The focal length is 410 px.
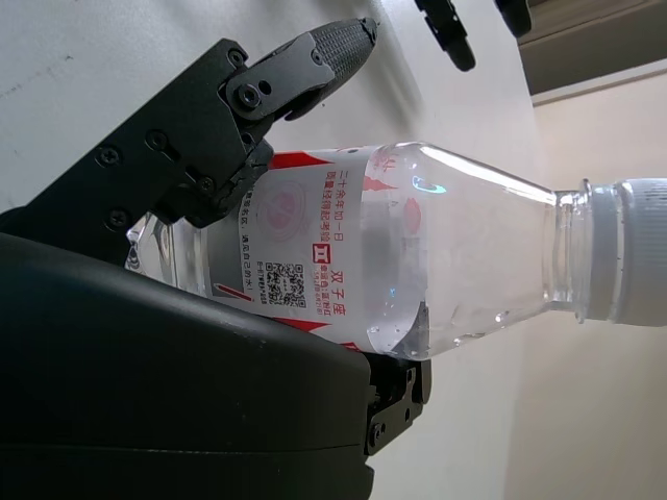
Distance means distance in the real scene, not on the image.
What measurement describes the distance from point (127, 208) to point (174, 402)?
3.4 cm

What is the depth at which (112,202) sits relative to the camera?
2.71 inches

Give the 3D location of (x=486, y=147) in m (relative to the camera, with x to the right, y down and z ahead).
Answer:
(0.203, -0.146, 0.575)

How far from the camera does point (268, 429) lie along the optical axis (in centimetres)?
6.6

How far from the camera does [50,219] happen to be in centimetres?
6.3

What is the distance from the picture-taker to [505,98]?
66.9 cm

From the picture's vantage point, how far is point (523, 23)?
13.11 inches

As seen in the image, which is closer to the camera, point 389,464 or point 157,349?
point 157,349

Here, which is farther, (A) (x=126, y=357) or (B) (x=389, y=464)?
(B) (x=389, y=464)

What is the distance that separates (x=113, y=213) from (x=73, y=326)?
0.083 feet

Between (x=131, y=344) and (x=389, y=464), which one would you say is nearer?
(x=131, y=344)

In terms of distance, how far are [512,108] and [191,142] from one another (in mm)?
734

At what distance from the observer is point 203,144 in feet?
0.258

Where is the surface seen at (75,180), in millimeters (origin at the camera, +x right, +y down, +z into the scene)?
(-43, -11, 66)

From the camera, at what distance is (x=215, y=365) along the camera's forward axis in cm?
6.0

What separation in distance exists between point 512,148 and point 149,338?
0.730 m

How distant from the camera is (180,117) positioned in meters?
0.076

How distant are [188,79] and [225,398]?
0.059 m

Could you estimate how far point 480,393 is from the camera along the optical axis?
53.9 cm

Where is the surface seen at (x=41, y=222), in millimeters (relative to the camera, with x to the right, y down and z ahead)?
(-47, -4, 63)
